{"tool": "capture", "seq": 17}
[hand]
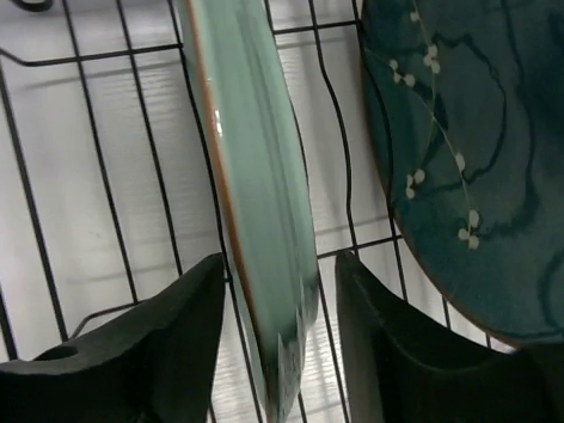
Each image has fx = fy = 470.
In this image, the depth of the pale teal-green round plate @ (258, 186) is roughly 0.095 meters.
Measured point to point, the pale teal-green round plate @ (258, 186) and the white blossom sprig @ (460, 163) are 0.164 meters apart.
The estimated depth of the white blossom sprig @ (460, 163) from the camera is 0.230 meters.
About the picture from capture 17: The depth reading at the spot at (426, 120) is 0.248 meters.
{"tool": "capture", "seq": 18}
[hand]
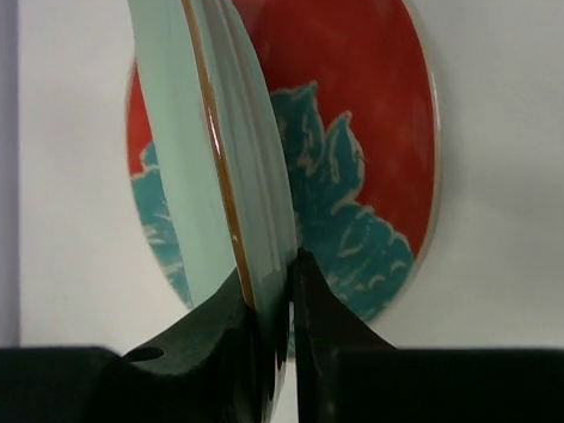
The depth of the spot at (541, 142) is 0.167 meters.
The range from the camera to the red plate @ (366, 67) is 0.183 meters.
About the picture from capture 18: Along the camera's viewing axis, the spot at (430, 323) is 0.208 meters out.
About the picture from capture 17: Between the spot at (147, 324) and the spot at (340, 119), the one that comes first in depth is the spot at (147, 324).
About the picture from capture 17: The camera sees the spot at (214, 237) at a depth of 0.278 meters.
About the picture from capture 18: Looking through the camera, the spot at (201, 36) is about 0.110 meters away.
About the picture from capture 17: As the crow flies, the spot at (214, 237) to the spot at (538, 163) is 0.174 meters.
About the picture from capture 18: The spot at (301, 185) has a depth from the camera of 0.212 meters.
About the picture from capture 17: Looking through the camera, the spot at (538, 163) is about 0.177 meters away.
